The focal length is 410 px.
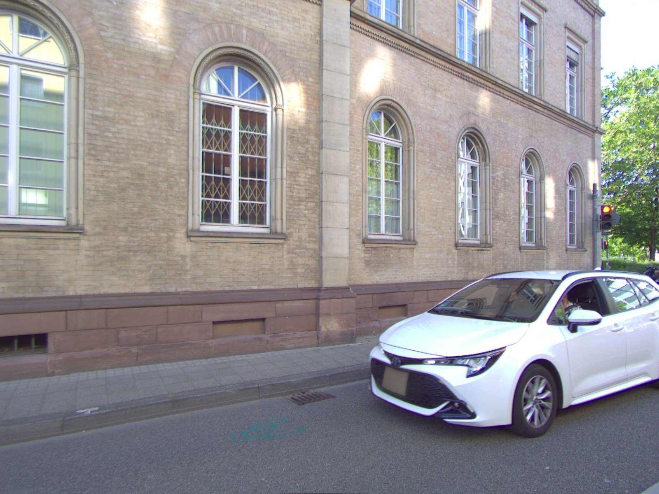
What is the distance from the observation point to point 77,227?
5.21m

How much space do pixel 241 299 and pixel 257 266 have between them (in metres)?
0.56

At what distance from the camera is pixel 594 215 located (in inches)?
562

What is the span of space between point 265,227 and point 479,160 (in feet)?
21.8

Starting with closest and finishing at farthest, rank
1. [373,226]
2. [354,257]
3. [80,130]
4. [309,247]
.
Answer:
[80,130], [309,247], [354,257], [373,226]

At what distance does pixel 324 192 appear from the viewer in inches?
273

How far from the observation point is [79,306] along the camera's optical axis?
204 inches

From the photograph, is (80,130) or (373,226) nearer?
(80,130)

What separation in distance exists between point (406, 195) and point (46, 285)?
6.60 meters

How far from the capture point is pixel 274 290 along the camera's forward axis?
6.54m

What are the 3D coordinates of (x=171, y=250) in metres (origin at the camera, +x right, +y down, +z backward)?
(-2.28, 0.05, -5.82)

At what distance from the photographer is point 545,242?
12.7m

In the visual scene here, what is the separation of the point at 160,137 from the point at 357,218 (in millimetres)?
3735

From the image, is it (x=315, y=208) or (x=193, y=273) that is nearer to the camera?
(x=193, y=273)

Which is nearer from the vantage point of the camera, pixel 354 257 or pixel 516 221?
pixel 354 257

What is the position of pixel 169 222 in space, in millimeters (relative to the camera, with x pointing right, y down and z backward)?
(-2294, -339, -5789)

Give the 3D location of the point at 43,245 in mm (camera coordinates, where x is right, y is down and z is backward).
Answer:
(-3608, -17, -5062)

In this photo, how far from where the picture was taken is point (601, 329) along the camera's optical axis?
4269mm

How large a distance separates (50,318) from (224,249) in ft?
7.77

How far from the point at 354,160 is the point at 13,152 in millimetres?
5282

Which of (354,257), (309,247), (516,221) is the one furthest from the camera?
(516,221)

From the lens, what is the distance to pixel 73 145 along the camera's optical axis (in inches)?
206

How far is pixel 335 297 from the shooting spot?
6.94 metres
